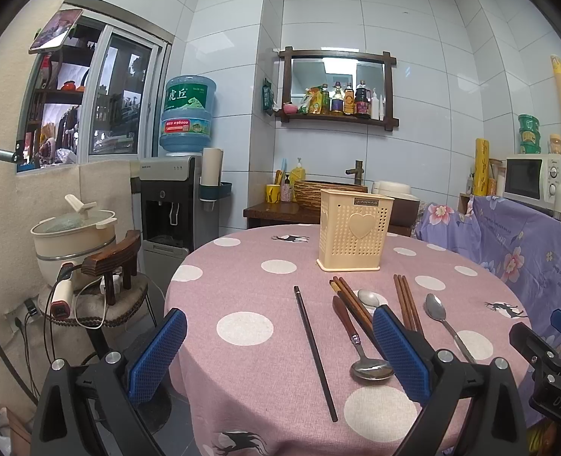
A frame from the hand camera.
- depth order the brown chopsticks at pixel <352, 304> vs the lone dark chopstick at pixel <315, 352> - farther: brown chopsticks
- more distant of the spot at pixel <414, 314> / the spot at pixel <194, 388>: spot at pixel <414, 314>
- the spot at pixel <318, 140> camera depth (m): 1.39
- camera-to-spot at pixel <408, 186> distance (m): 0.90
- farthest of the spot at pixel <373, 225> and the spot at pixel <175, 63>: spot at pixel <175, 63>
